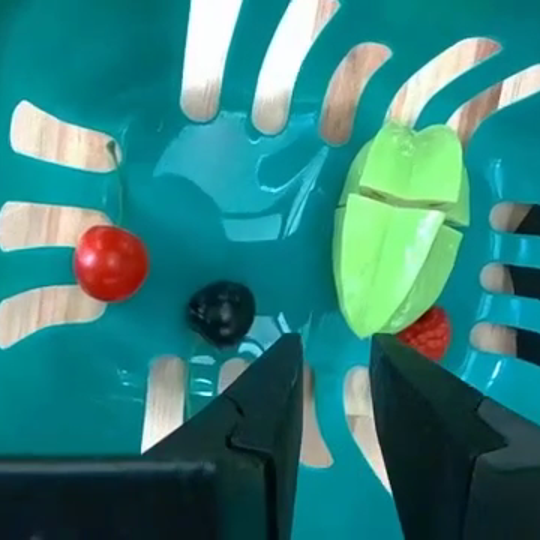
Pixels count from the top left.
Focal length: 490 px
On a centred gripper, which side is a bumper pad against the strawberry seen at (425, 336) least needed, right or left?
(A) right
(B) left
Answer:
B
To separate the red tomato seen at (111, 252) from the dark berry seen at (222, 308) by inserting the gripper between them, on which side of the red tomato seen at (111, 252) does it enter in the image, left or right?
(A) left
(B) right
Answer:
B
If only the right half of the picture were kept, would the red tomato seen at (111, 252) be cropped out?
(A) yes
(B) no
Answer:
A
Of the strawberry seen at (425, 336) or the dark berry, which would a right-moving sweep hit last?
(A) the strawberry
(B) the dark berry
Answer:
A
